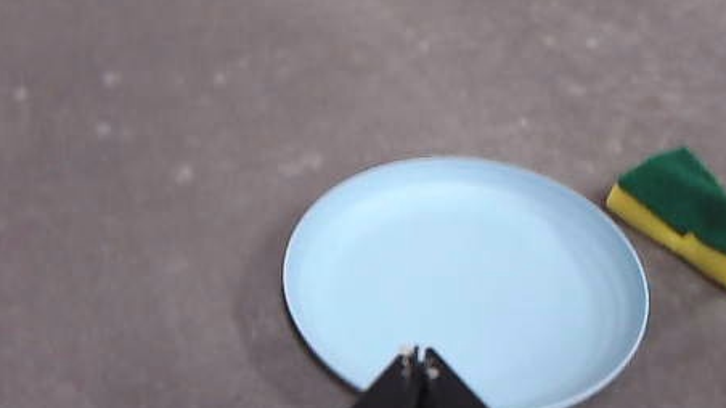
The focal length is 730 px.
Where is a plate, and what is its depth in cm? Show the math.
Position in the image: (479, 261)
Edge pixels: (287, 244), (647, 322)
Apparent span = sqrt((647 - 287)**2 + (322 - 244)**2) = 368 px
True span ~ 20.4 cm
Depth = focal length * true span / apparent span = 730 * 20.4 / 368 = 40.5 cm
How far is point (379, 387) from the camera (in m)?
0.112
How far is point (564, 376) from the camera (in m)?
0.379
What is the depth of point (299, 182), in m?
0.497
